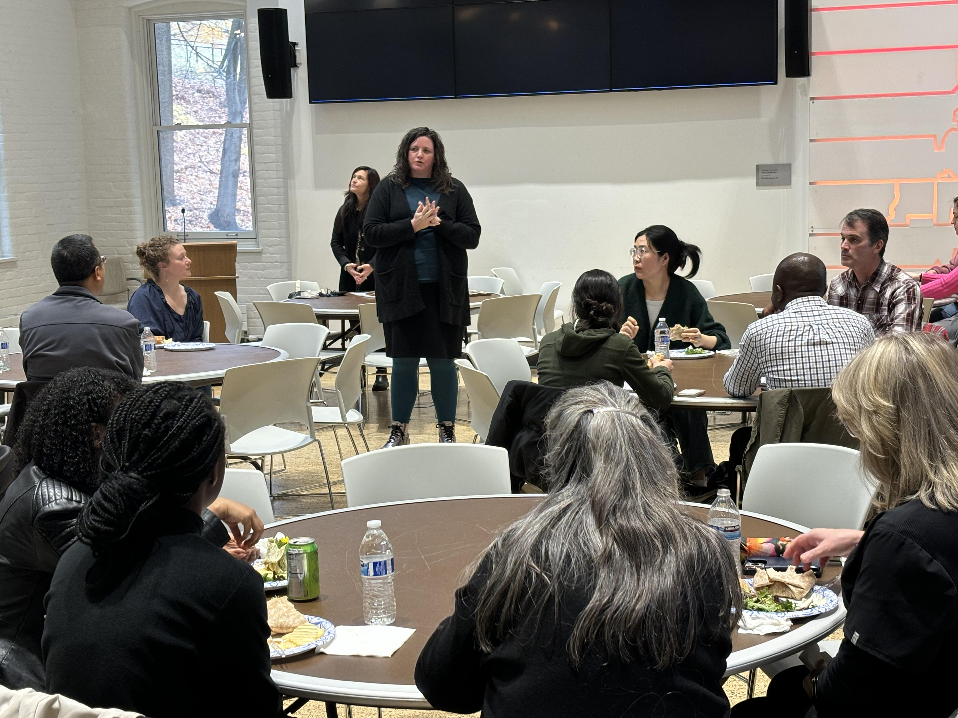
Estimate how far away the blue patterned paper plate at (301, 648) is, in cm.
186.3
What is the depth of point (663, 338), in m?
4.637
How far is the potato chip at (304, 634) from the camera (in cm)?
189.6
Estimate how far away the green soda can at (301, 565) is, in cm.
209.2
